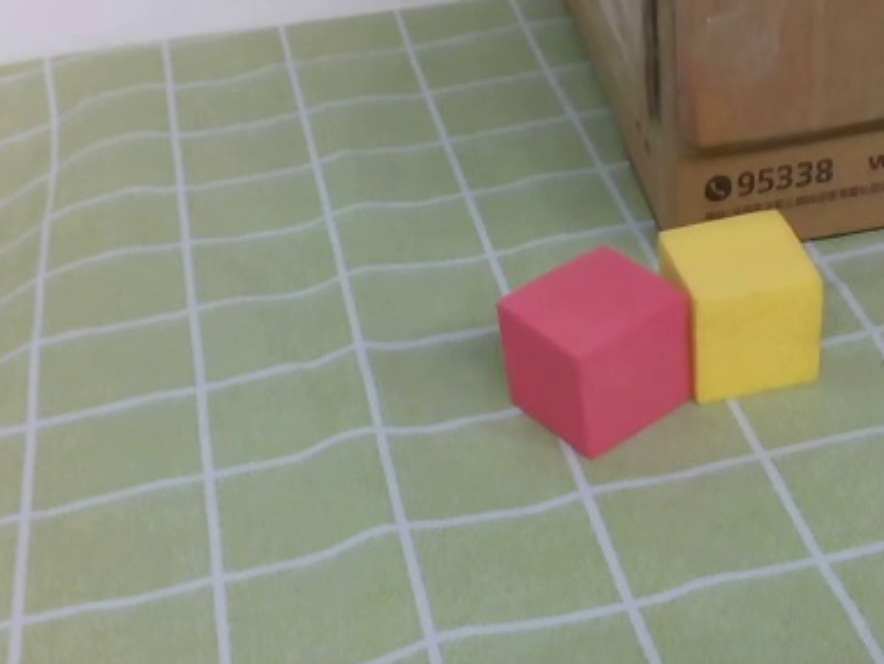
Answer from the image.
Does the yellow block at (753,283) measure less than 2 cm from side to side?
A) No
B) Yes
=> A
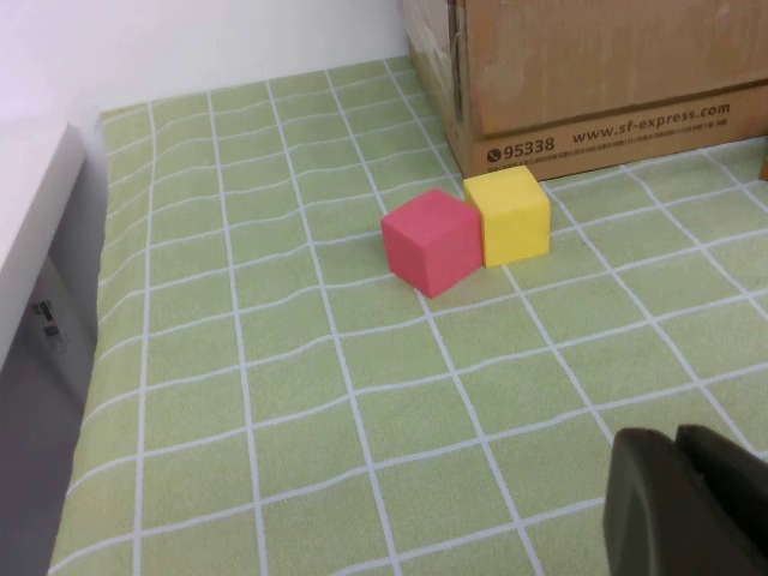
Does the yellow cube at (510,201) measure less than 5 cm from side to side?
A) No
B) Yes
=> B
